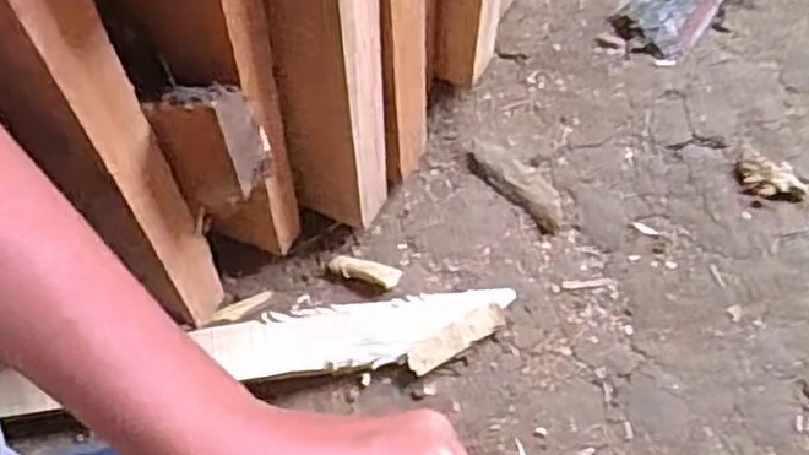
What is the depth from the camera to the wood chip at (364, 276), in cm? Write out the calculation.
Edge pixels: (328, 262), (398, 282)
Physical size across the line of sight: about 4.8 cm
Size in pixels = sqrt((398 - 328)^2 + (282 - 262)^2) = 73 px
Focal length: about 810 px
Depth = focal length * physical size / size in pixels = 810 * 4.8 / 73 = 53.3 cm
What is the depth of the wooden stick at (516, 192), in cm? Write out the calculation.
Edge pixels: (471, 142), (563, 224)
Physical size across the line of sight: about 8.5 cm
Size in pixels = sqrt((563 - 471)^2 + (224 - 142)^2) = 123 px
Depth = focal length * physical size / size in pixels = 810 * 8.5 / 123 = 56.0 cm
